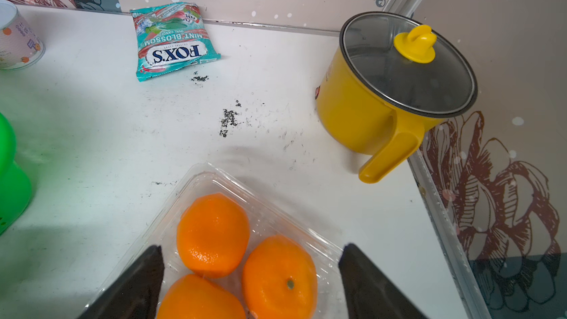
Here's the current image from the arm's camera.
If a robot asked for the item further left, in the camera's view, chose wrongly, which did it take, the orange at <212, 236> or the lid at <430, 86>?
Answer: The lid
To crop this photo so the orange at <212, 236> stays in but the lid is cut off, which side should I trim from, left or right?
Answer: Right
